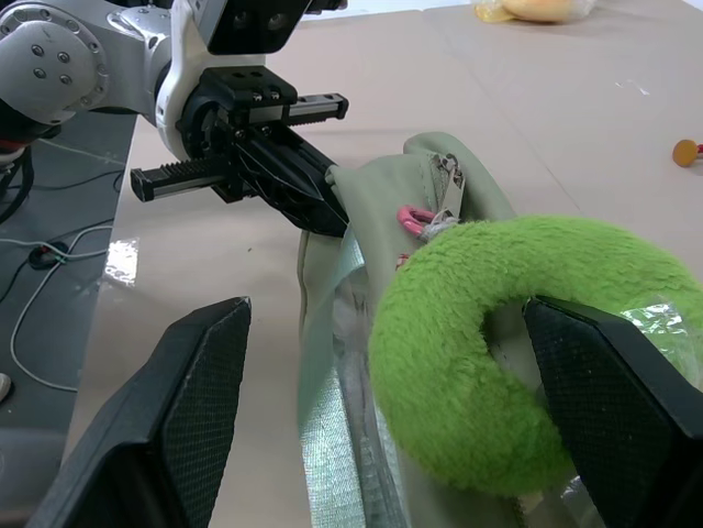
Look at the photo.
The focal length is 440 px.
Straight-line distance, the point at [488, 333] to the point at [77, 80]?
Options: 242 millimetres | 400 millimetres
242 millimetres
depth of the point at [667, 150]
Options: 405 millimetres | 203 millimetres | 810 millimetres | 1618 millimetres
405 millimetres
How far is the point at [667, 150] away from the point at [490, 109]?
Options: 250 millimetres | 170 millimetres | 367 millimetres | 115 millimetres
170 millimetres
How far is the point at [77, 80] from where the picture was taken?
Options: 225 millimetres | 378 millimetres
225 millimetres
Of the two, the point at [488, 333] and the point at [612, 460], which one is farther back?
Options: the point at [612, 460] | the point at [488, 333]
the point at [488, 333]
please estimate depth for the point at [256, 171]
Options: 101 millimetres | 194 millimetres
194 millimetres
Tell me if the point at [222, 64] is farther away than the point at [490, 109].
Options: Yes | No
No
